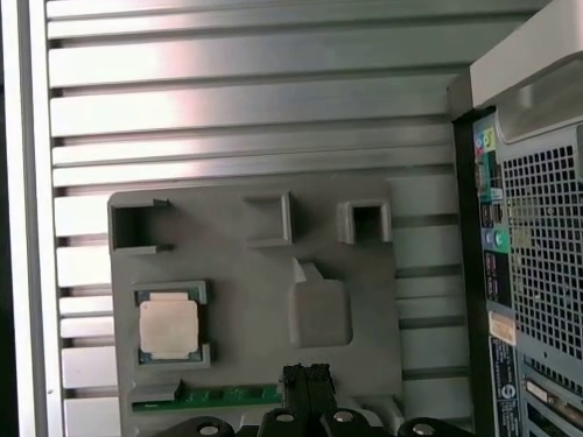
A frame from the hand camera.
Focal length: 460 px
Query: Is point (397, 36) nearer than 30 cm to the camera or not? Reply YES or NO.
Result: NO
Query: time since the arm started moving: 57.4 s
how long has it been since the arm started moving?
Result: it's been 57.4 s since the arm started moving.
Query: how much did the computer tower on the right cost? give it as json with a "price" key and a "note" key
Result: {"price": null, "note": "can't tell the price from the photo"}
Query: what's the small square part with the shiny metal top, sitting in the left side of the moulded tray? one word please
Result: cpu
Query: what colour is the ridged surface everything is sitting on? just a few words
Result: silvery grey
